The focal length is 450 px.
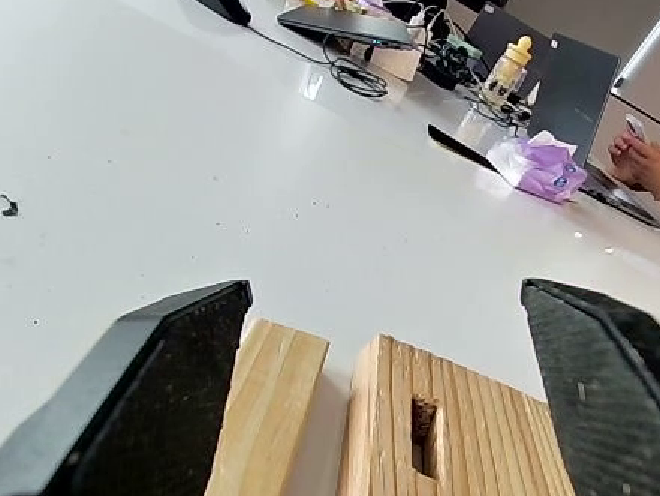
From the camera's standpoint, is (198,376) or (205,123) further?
(205,123)

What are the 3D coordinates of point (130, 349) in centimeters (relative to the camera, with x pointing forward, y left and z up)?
(6.7, 2.8, -1.4)

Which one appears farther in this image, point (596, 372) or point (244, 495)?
point (244, 495)

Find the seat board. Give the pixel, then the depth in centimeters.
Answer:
(481,487), 15.6 centimeters

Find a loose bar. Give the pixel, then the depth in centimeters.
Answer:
[246, 442], 14.7 centimeters

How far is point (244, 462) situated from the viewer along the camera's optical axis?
0.141 meters

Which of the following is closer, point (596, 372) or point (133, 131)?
point (596, 372)

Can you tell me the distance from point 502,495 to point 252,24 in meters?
0.708

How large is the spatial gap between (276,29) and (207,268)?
632mm

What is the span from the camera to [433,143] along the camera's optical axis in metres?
0.638

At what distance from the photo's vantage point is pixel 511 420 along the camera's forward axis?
0.189 m

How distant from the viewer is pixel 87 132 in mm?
285

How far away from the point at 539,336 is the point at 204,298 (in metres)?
0.065

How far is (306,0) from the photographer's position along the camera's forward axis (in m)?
1.076

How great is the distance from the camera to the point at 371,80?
770mm

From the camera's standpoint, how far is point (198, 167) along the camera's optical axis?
307mm

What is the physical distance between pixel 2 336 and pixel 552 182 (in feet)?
2.159

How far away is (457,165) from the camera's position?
600mm

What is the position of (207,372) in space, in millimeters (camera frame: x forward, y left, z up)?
(82, 21, -22)
